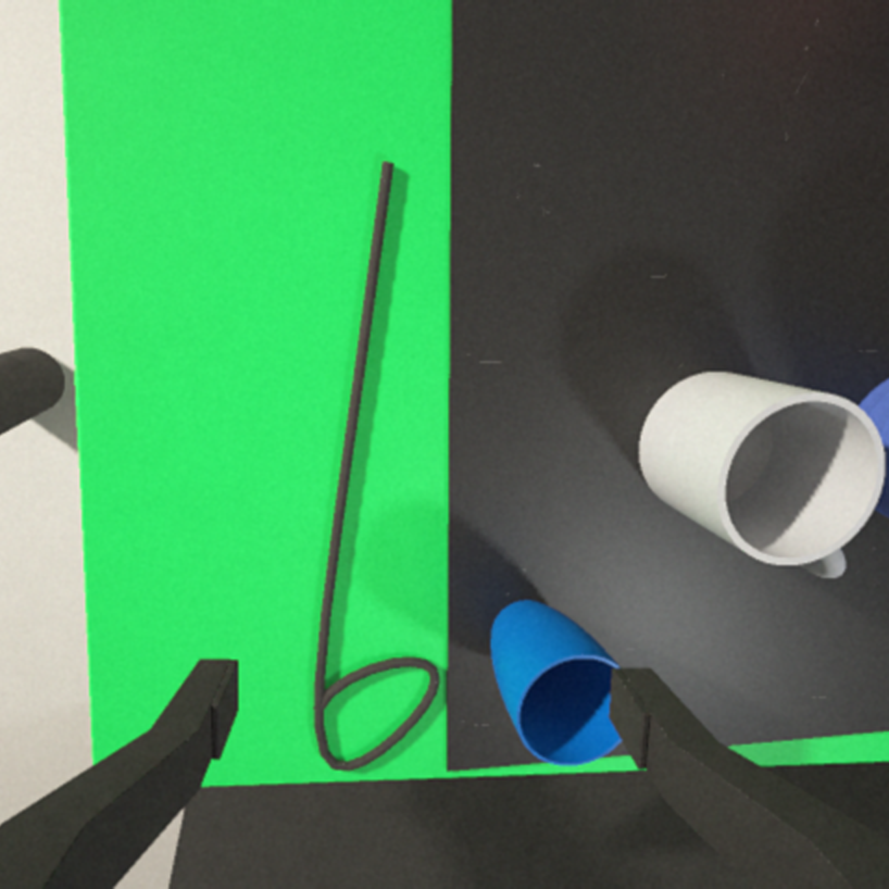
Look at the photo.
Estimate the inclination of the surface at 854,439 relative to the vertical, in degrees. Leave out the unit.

0

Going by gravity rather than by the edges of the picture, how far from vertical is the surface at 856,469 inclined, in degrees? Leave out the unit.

0

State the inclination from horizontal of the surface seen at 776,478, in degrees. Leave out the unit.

89

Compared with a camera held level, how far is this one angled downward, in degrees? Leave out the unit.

72

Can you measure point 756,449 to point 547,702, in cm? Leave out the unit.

17.1

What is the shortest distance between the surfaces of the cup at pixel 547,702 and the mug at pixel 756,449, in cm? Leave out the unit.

7.3

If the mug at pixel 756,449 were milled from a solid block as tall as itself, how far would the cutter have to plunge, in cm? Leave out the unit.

7.0

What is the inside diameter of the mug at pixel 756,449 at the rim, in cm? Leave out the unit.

7.0

